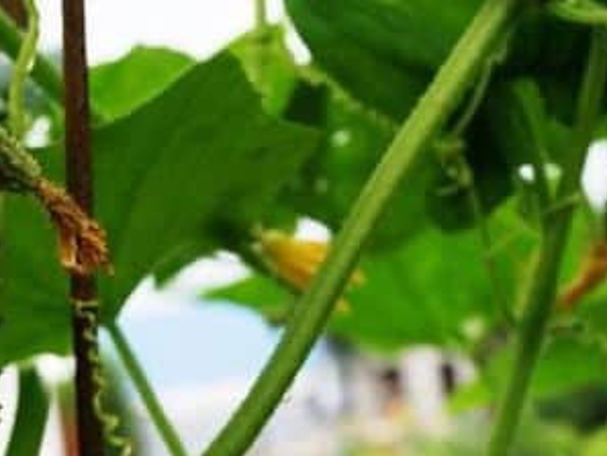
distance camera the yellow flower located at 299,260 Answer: Roughly 63.7 cm from the viewpoint.
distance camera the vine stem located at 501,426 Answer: Roughly 59.0 cm from the viewpoint.
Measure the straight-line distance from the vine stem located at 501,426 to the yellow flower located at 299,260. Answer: About 7.5 cm.
